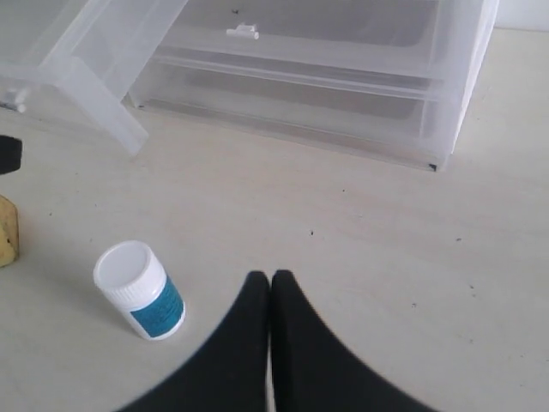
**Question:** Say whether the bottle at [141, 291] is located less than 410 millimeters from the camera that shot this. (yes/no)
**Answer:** Yes

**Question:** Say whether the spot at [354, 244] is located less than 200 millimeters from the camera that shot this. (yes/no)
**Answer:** No

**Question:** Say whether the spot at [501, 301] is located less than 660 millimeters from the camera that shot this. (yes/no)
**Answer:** Yes

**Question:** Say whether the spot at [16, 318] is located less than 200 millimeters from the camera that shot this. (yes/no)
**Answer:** No

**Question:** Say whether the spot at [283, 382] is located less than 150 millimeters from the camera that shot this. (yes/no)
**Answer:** Yes

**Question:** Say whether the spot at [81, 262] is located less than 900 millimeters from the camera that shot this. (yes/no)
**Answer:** Yes

